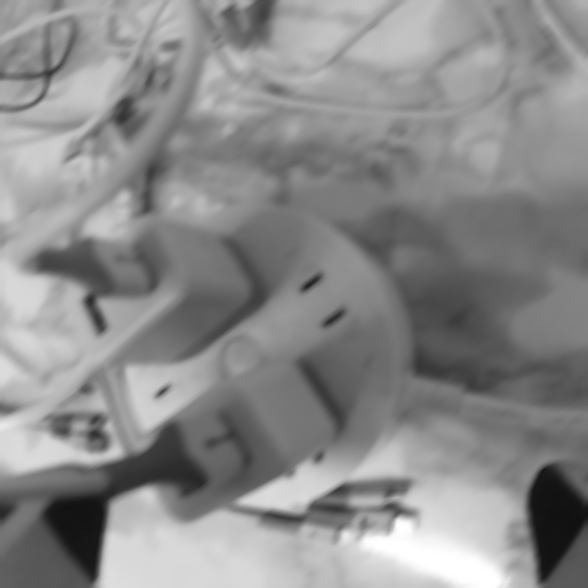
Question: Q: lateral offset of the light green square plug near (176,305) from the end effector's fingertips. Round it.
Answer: Left 4 centimetres

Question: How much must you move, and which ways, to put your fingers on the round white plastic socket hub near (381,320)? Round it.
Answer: Right 2 centimetres, up 1 centimetre and forward 6 centimetres

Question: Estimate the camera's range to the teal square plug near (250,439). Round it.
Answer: 10 centimetres

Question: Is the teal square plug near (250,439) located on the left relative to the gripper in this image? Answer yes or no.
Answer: Yes

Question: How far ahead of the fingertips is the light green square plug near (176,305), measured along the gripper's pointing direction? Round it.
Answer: 4 centimetres

